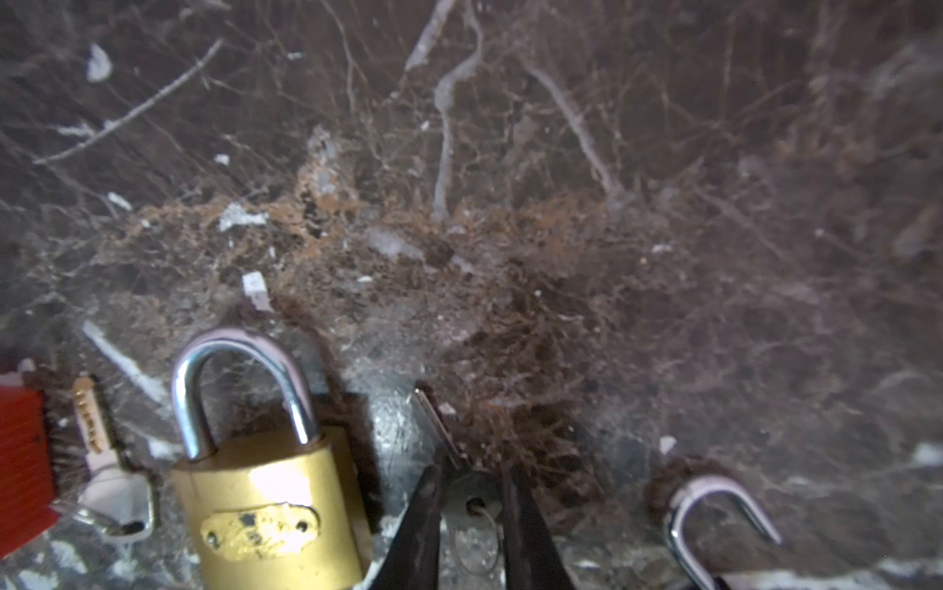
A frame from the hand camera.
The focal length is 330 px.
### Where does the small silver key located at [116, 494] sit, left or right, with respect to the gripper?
left

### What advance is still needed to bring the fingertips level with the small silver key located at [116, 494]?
8mm

